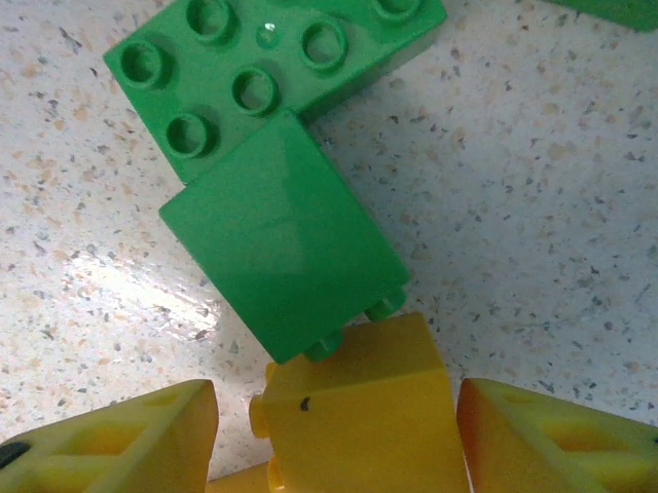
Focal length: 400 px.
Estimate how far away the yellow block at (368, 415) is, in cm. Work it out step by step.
Real size: about 4.2 cm
Edges: (258, 436), (452, 400)
Apparent size = sqrt((452 - 258)^2 + (436 - 400)^2) = 197 px
Depth = focal length * real size / apparent size = 400 * 4.2 / 197 = 8.5 cm
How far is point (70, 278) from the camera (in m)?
0.113
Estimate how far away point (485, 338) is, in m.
0.109
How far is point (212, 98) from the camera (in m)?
0.081
